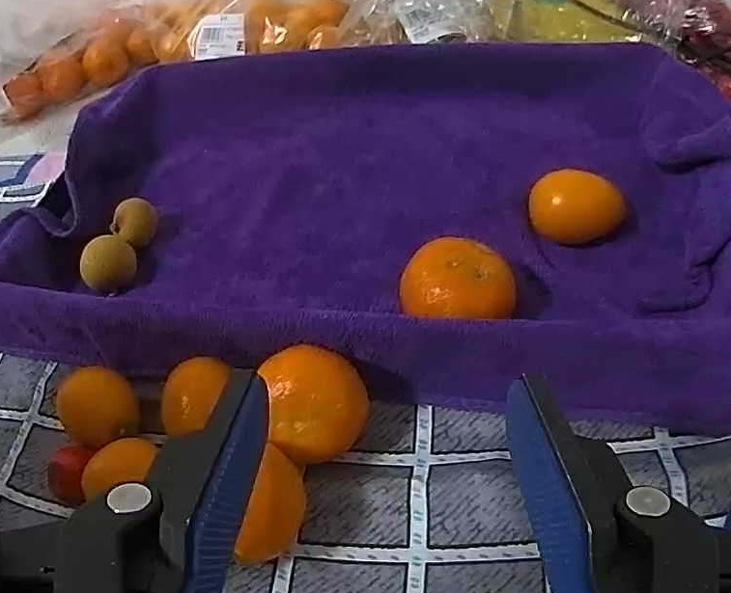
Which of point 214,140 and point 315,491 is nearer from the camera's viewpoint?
point 315,491

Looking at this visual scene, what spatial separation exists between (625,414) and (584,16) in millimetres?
264

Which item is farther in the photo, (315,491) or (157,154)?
(157,154)

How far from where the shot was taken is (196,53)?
41.9 cm

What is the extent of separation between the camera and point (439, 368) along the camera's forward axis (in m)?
0.200

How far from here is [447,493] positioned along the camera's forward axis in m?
0.187

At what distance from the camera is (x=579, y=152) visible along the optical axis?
0.949ft

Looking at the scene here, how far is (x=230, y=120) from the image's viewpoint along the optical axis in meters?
0.354

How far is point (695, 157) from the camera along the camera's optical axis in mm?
220

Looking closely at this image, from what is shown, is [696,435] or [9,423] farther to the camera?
[9,423]

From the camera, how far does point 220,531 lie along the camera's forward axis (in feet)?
0.266

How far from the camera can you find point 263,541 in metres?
0.164

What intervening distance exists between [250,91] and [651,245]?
0.827 feet

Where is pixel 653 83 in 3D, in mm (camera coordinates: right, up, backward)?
(156, 113, -280)

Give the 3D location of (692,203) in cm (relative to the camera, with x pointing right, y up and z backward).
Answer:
(14.0, 3.7, -22.5)

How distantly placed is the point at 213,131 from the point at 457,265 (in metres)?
0.212

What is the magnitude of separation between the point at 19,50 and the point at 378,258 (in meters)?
0.302
